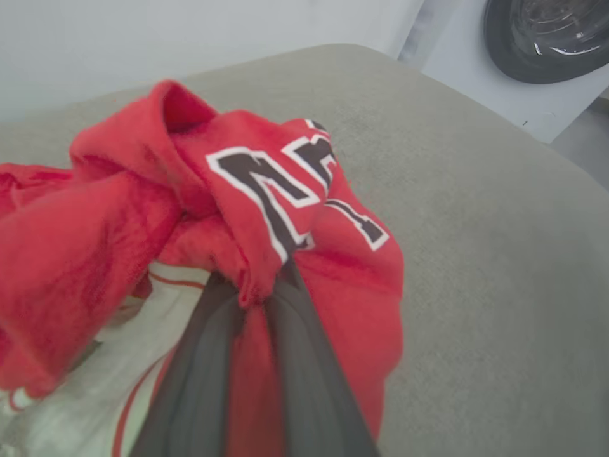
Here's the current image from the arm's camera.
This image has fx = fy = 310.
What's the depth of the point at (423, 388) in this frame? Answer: 19.6 centimetres
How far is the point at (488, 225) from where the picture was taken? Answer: 31.2 centimetres
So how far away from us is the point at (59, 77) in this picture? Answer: 36.9 centimetres
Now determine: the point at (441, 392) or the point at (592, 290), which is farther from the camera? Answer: the point at (592, 290)
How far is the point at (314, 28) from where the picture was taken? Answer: 62.1 centimetres
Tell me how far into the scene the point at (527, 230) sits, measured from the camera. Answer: 32.7 centimetres
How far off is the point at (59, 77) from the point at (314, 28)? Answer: 47.8 centimetres
